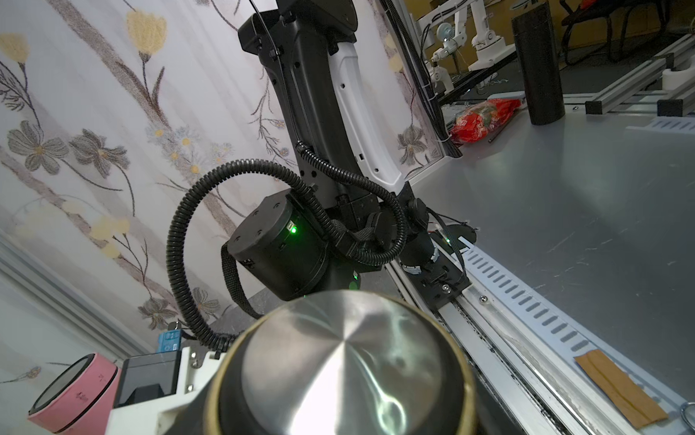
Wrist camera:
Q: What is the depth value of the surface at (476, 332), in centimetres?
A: 34.0
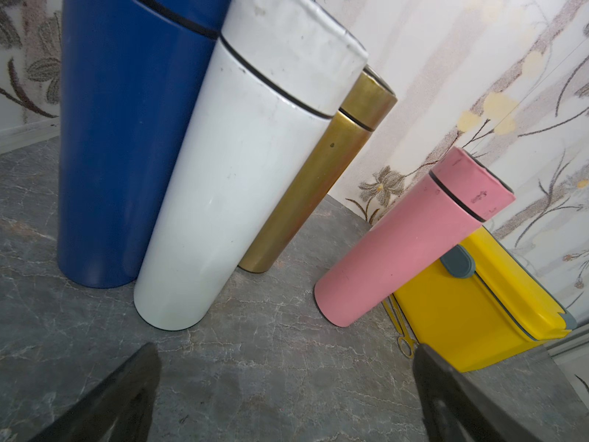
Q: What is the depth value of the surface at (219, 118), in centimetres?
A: 10.8
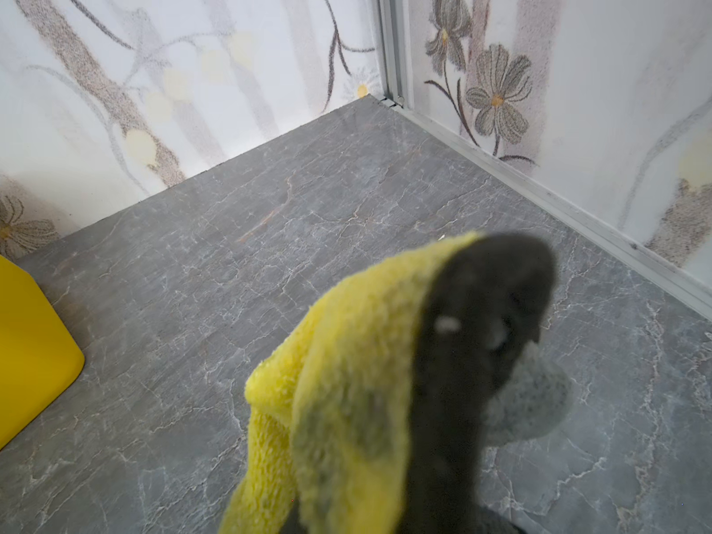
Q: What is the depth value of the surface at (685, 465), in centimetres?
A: 16.1
